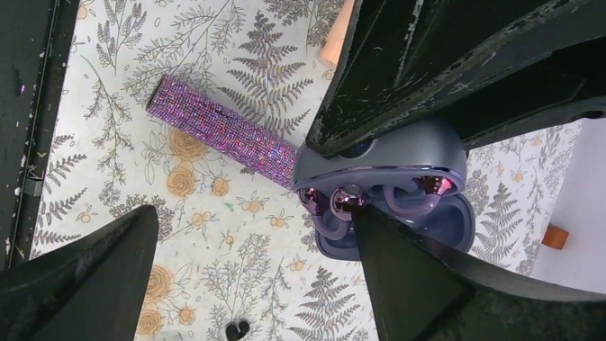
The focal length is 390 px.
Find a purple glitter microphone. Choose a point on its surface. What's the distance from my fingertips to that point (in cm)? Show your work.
Where the fingertips would meet: at (255, 212), depth ≈ 14.9 cm
Purple glitter microphone: at (191, 112), depth ≈ 32.5 cm
Forward = object depth - fingertip depth = 32.5 - 14.9 = 17.6 cm
Right of the fingertips ≈ -5.4 cm
Down from the fingertips ≈ -6.1 cm
Total distance = √(forward² + right² + down²) = √(17.6² + (-5.4)² + (-6.1)²) = 19.4 cm
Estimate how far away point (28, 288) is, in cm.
7.1
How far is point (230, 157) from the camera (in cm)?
35.9
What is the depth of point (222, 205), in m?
0.393
